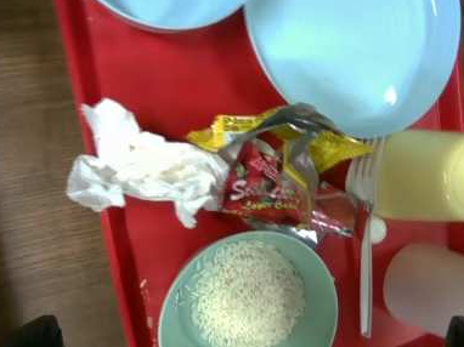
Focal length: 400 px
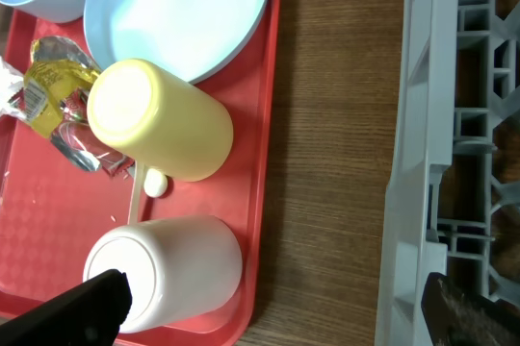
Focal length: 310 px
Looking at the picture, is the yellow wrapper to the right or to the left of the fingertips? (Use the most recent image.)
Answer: left
